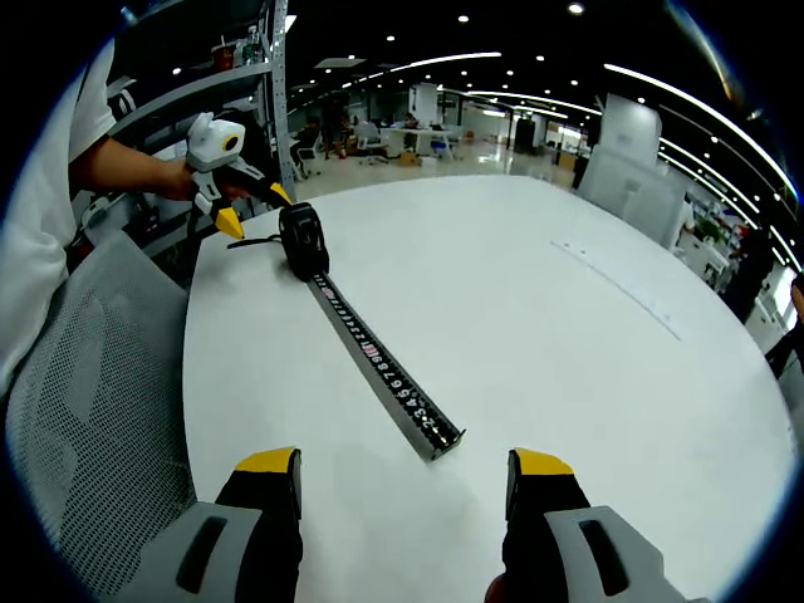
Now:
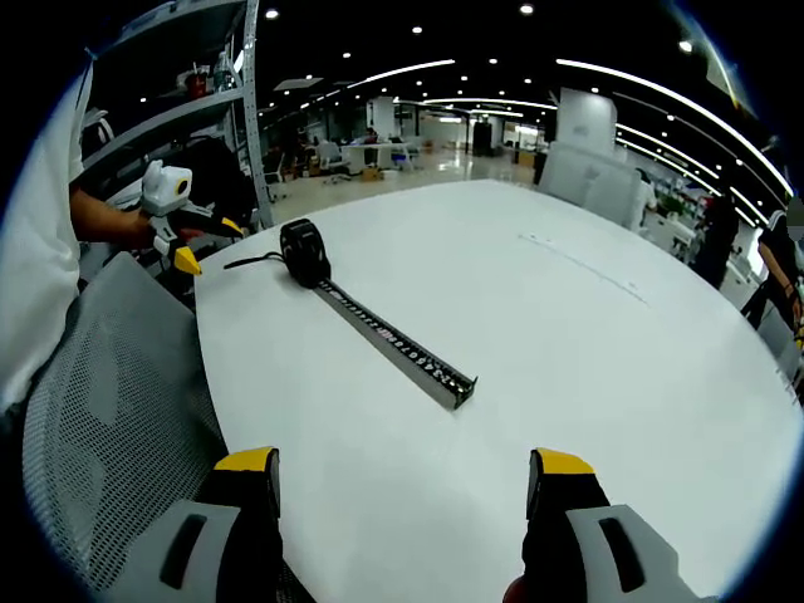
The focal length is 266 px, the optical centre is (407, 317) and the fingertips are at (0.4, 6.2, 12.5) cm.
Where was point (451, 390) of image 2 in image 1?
[432, 437]
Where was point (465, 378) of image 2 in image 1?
[452, 427]
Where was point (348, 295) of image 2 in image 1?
[341, 295]
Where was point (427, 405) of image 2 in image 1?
[403, 444]
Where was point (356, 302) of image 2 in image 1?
[347, 304]
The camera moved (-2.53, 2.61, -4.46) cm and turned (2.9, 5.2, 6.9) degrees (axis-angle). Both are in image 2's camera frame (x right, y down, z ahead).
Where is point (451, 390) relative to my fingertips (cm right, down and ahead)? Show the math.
Match in image 1: (432, 437)
Lens distortion: too large to triangulate
Depth: about 20.6 cm
Right of the camera: about 3.6 cm
Down from the camera: about 5.8 cm
From the fingertips = (right, down, depth) - fingertips = (3.6, 5.8, 20.6) - (0.4, 6.2, 12.5) = (3.2, -0.4, 8.1) cm
Between the fingers? no
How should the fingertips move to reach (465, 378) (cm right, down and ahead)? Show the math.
Match in image 1: (452, 427)
Lens distortion: small
Corrected for the turn = (452, 427) rotated by (-2.9, -5.2, -6.9) degrees = (442, 437)
Shift in y = 437 - 378 = 59 px
Pixels from centre = 437 - 317 = 120 px
Depth = (focal length * move down - pixels from centre * move ahead) / shift = (266 * 2.61 - 120 * (-4.46)) / 59 = (694.26 - (-535.2)) / 59 = 1229.46 / 59 = 20.8 cm
Right of the camera: about 4.7 cm
Down from the camera: about 5.0 cm
From the fingertips = (right, down, depth) - fingertips = (4.7, 5.0, 20.8) - (0.4, 6.2, 12.5) = (4.3, -1.2, 8.3) cm
Between the fingers? no
